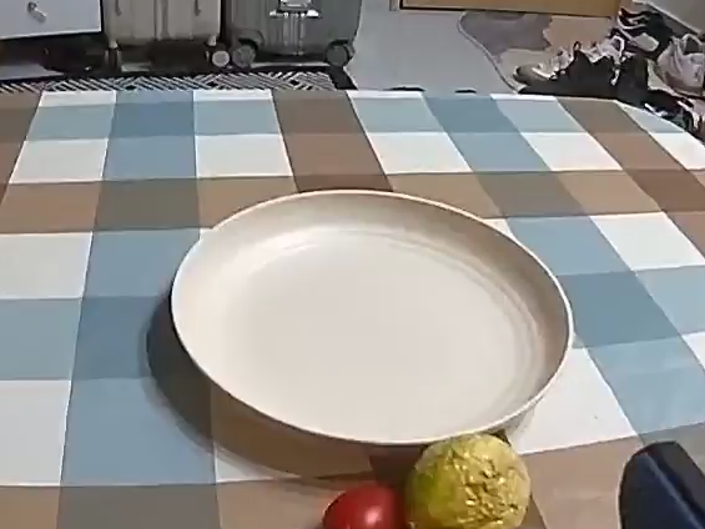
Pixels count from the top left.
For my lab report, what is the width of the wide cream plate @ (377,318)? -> 19.9 cm
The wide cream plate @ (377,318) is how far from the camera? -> 39.8 cm
